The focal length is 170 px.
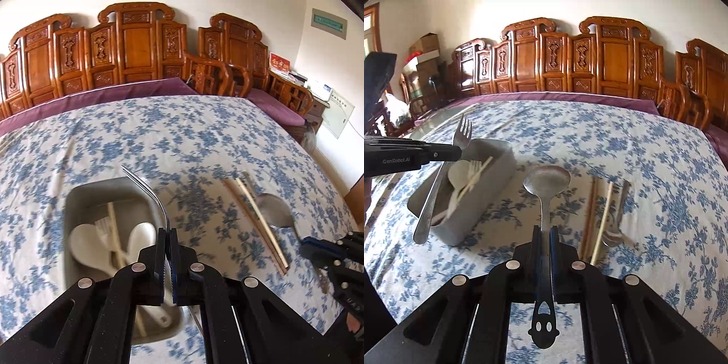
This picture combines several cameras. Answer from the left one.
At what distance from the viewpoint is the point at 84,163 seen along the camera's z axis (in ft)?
1.031

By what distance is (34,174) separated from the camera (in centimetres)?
27.9

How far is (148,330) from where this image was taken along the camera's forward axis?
0.148 meters

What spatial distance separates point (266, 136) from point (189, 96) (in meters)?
0.325

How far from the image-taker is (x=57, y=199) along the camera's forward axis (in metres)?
0.250

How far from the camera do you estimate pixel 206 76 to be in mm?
822

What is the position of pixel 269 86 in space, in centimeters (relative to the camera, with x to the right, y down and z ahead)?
(83.0, -88.7, 127.2)

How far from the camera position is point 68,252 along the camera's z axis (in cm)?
15.9

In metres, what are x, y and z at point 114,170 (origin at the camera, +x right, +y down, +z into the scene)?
(-0.127, -0.023, 0.311)

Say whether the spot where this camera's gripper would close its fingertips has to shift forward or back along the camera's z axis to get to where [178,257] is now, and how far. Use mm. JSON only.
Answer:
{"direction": "back", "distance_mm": 43}

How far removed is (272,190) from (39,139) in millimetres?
617

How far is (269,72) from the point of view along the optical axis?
1199mm

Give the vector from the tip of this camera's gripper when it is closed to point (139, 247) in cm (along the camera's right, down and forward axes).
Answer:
(-4.2, 4.3, 7.5)

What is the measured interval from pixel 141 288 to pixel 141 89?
1.052 meters

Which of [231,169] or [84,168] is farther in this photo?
[231,169]

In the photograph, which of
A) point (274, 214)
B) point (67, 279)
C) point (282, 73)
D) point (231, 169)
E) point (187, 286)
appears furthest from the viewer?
point (282, 73)

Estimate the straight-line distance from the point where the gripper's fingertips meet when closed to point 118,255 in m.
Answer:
0.113

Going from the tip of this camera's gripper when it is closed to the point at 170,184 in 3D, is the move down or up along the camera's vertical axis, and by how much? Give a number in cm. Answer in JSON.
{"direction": "up", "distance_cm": 3.8}

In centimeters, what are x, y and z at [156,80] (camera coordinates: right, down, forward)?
(-16.2, -70.7, 103.5)

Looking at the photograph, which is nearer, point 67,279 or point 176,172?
point 67,279

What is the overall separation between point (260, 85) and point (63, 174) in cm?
166.0

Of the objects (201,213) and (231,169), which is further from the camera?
(231,169)

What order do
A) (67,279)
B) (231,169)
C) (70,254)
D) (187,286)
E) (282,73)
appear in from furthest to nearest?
(282,73), (231,169), (70,254), (67,279), (187,286)

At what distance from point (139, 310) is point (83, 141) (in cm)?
38.1

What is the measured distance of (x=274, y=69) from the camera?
48.46 inches

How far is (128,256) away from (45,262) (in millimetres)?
138

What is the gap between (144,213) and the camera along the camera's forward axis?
10.10 inches
